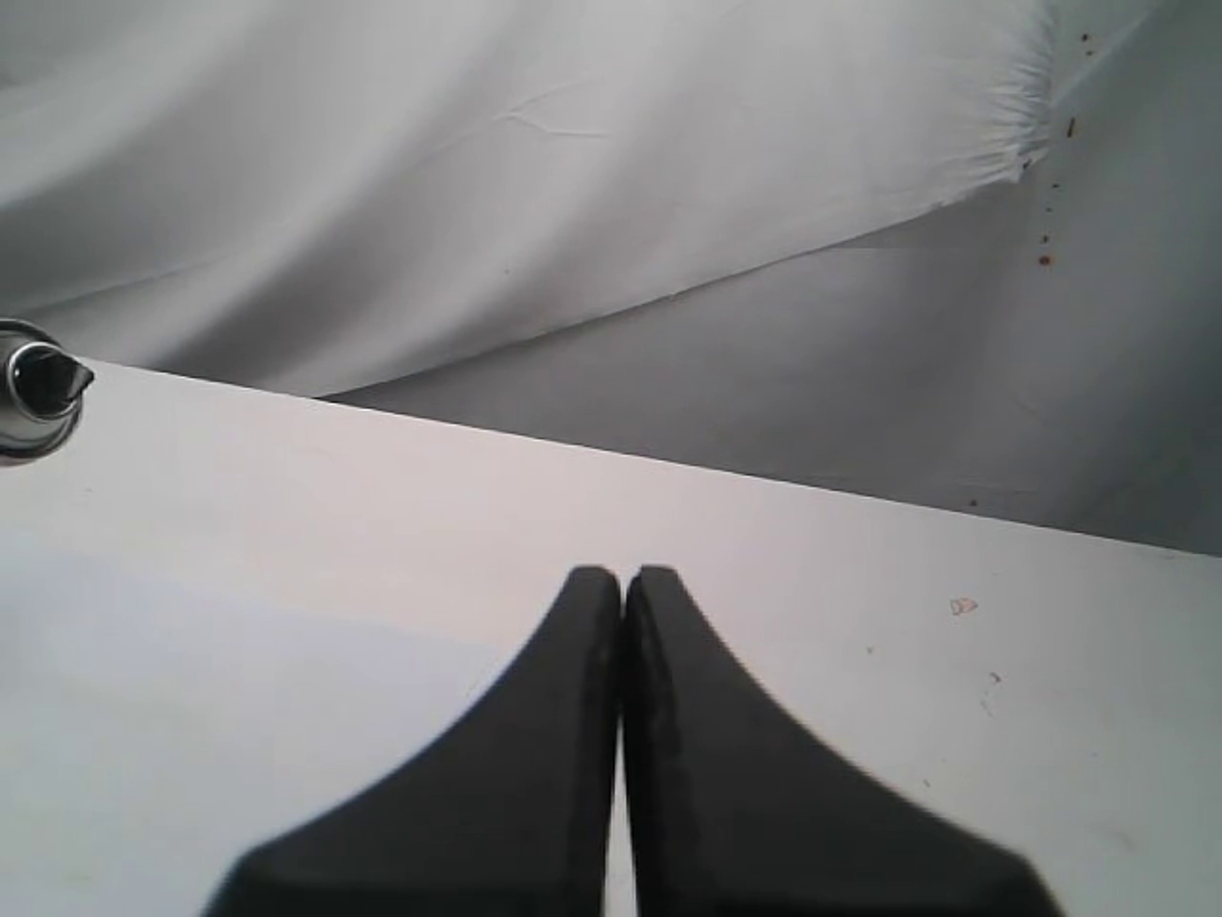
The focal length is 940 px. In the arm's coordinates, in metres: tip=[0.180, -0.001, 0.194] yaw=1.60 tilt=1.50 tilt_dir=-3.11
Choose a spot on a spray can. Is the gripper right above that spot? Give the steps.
Spray can: pixel (44, 383)
Going straight down, the gripper lands: below the picture
Offset right in the picture ≈ -0.230 m
Offset up in the picture ≈ 0.272 m
Picture right, in the arm's axes = (cos(yaw), sin(yaw)) = (cos(1.60), sin(1.60)) = (-0.029, 1.000)
Picture up, in the arm's axes = (-sin(yaw), cos(yaw)) = (-1.000, -0.029)
Move = offset right · picture right + offset up · picture up = -0.230 · (-0.029, 1.000) + 0.272 · (-1.000, -0.029) = (-0.265, -0.238) m
Goal = tip + move = (0.180, -0.001) + (-0.265, -0.238) = (-0.085, -0.239) m
Length of the move = √((-0.265)² + (-0.238)²) = 0.356 m
Lined up (within 0.02 m)? 0.356 ≥ 0.02, so no
